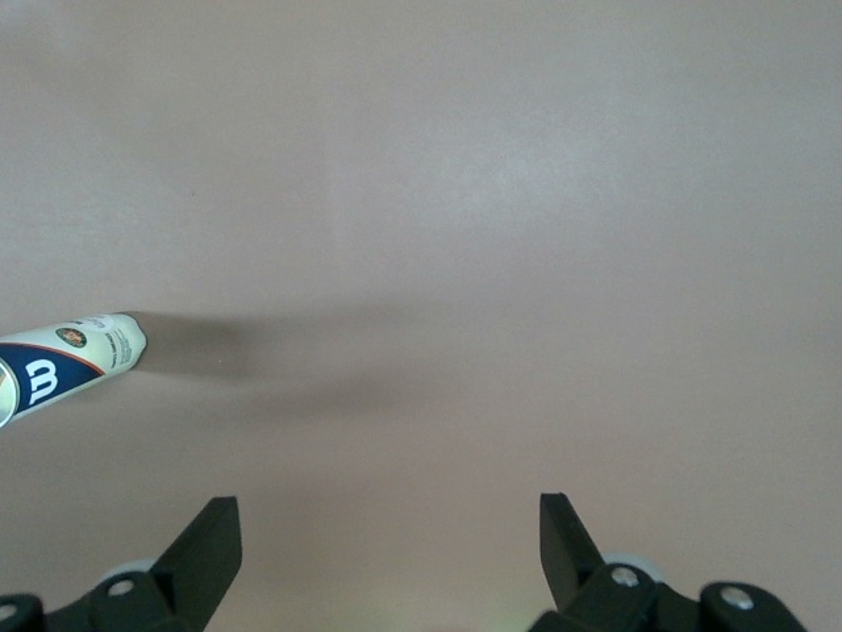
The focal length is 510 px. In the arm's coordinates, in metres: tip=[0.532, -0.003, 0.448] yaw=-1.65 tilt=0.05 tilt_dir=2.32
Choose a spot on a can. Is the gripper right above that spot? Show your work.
Can: at (48, 362)
Where the gripper would land: (424, 310)
Error right in the image ~ -0.336 m
Error up in the image ~ -0.022 m
Image right, in the arm's axes = (cos(yaw), sin(yaw)) = (cos(-1.65), sin(-1.65)) = (-0.079, -0.997)
Image up, in the arm's axes = (-sin(yaw), cos(yaw)) = (0.997, -0.079)
Move = error right * image right + error up * image up = -0.336 * (-0.079, -0.997) + (-0.022) * (0.997, -0.079) = (0.005, 0.337) m
Target = tip + move = (0.532, -0.003) + (0.005, 0.337) = (0.537, 0.334) m
Length of the move = sqrt(0.005**2 + 0.337**2) = 0.337 m
Lined up (within 0.02 m)? 0.337 >= 0.02, so no
